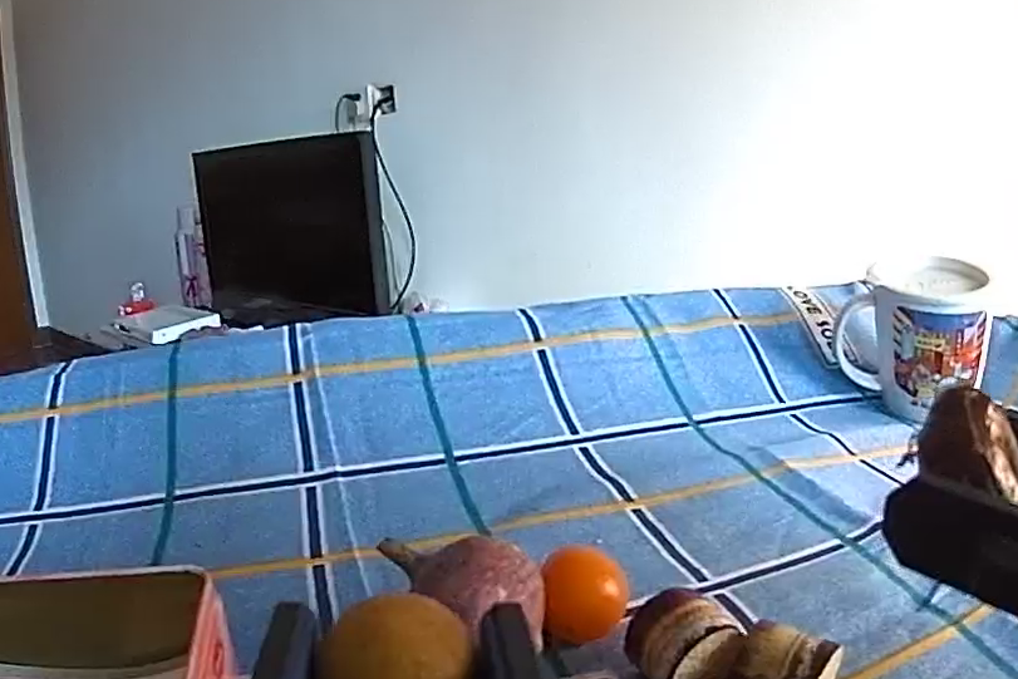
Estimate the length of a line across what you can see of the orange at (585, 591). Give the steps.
Physical span ≈ 3.6 cm
Endpoints: (583, 545), (588, 642)
Span in the image = √((588 - 583)² + (642 - 545)²) = 97 px
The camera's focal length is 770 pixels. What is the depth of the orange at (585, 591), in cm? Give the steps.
Depth = focal length × physical span / span in the image = 770 × 3.6 / 97 = 28.6 cm
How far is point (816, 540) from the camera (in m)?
0.312
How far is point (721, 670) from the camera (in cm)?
22.0
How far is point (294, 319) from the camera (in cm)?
196.3
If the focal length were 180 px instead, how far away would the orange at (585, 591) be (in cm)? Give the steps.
Depth = focal length × physical span / span in the image = 180 × 3.6 / 97 = 6.7 cm
